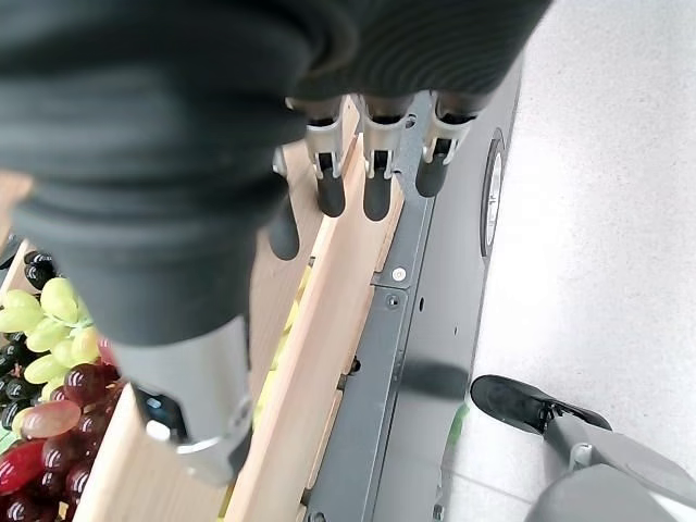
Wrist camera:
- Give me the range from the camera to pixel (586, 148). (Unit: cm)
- About 65.5 cm.
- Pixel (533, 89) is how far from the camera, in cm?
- I'd estimate 72.0 cm.
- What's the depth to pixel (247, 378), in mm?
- Roughly 78 mm.
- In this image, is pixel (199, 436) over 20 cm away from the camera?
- no
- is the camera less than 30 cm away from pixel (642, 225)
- no
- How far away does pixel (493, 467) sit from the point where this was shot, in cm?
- It's about 59.0 cm away.
